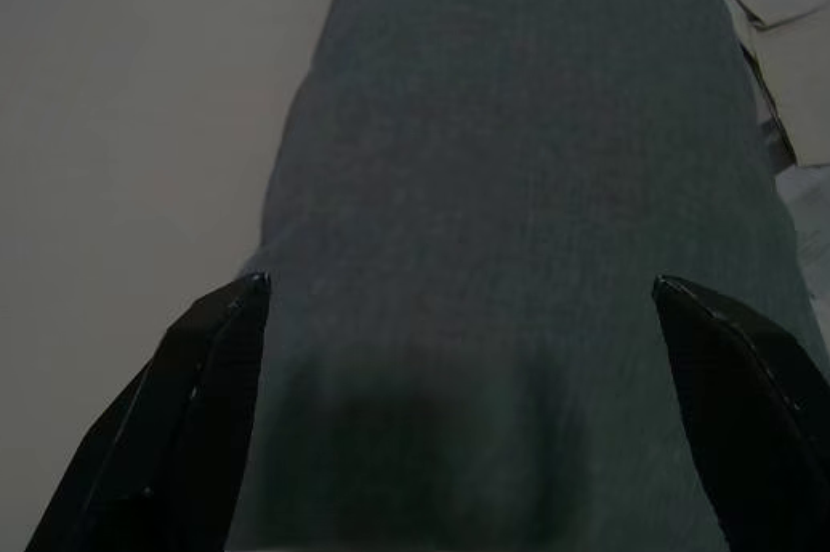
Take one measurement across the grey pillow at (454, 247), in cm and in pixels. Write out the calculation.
Actual span ≈ 21.7 cm
Edges: (259, 233), (799, 273)
Apparent span = √((799 − 259)² + (273 − 233)²) = 541 px
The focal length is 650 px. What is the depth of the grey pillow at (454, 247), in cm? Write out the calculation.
Depth = focal length × actual span / apparent span = 650 × 21.7 / 541 = 26.1 cm
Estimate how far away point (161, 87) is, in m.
0.42
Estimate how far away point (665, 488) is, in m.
0.20
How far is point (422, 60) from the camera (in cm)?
28.7
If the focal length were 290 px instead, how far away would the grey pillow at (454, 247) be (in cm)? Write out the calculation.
Depth = focal length × actual span / apparent span = 290 × 21.7 / 541 = 11.6 cm
